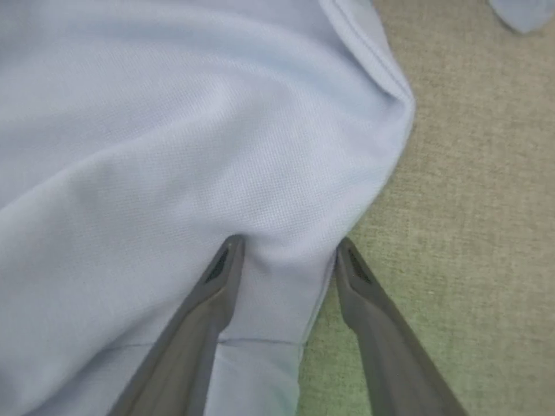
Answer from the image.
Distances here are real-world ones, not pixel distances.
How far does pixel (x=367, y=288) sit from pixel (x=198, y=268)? Roughly 56 millimeters
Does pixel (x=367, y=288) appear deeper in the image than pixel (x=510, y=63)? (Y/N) N
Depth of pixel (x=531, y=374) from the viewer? Roughly 96 millimeters
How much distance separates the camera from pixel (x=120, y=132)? Roughly 101 millimeters
